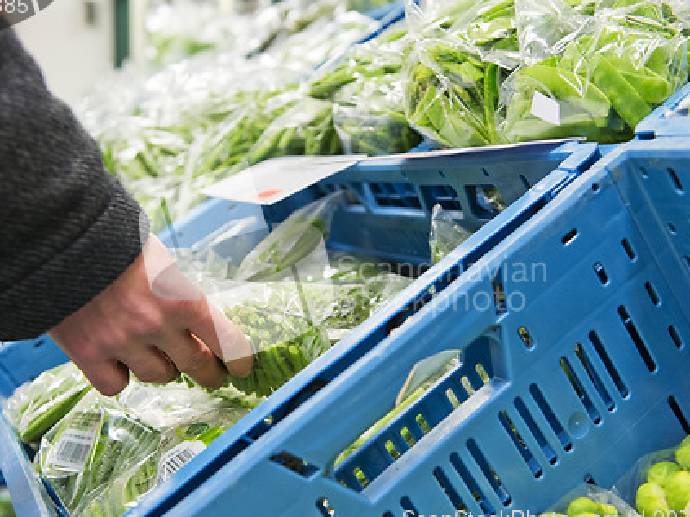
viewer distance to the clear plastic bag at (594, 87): 0.980 metres
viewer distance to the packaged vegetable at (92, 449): 1.093 metres
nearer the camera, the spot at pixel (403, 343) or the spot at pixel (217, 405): the spot at pixel (403, 343)
